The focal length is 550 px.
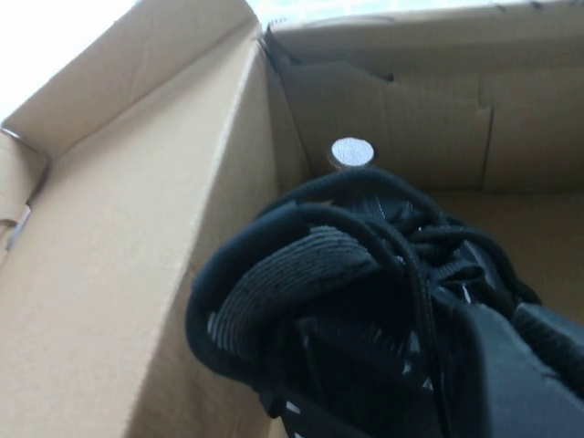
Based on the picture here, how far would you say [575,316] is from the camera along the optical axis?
28.0 cm

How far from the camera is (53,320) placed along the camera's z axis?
0.237 meters

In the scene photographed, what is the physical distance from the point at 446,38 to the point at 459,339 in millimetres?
177

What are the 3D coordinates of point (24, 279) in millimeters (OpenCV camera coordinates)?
(-140, 26, 295)

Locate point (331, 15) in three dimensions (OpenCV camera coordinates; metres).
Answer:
(0.019, -0.095, 0.247)

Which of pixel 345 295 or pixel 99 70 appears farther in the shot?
pixel 99 70

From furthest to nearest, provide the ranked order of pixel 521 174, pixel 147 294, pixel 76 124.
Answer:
pixel 76 124 > pixel 521 174 > pixel 147 294

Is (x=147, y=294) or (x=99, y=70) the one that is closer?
(x=147, y=294)

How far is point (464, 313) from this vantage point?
0.345 feet

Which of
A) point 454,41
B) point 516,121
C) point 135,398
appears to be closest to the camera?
point 135,398

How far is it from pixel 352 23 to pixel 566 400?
0.205m

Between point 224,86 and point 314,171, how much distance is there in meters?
0.104

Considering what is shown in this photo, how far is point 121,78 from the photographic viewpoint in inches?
12.22

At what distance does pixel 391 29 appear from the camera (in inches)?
9.55

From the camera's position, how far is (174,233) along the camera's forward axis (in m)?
0.204

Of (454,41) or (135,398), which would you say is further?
(454,41)

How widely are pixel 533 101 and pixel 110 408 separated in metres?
0.225

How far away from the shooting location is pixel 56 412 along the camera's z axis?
19.1 centimetres

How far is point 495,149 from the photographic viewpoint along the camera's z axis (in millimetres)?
295

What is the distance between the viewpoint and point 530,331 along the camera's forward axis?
9.6cm

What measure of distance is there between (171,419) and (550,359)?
0.132m

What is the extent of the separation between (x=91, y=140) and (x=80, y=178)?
0.117 feet

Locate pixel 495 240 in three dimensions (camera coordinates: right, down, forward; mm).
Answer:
(116, 5, 313)
